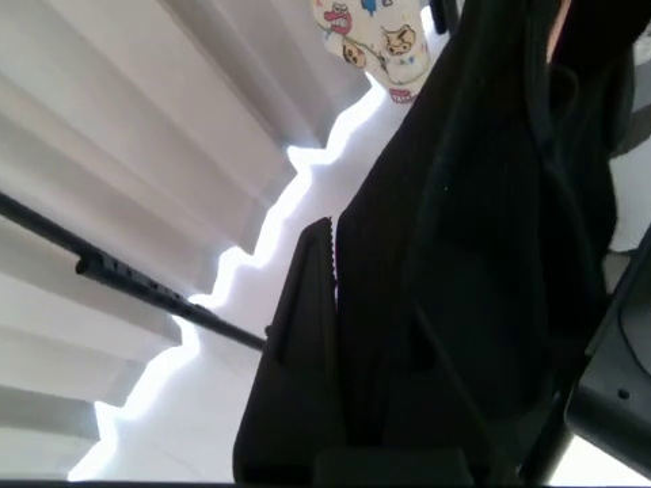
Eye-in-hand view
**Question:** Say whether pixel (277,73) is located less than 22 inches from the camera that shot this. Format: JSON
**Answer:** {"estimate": false}

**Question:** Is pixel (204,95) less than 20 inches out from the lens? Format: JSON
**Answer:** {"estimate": false}

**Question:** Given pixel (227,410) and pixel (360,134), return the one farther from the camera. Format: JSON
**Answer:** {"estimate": "pixel (360,134)"}

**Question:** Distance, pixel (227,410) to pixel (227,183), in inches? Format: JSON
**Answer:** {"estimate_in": 24.1}

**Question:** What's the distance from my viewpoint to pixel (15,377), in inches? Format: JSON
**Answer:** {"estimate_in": 37.8}

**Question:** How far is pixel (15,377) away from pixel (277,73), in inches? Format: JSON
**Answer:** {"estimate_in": 38.6}

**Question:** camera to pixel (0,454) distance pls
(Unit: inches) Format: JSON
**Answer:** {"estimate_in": 39.1}

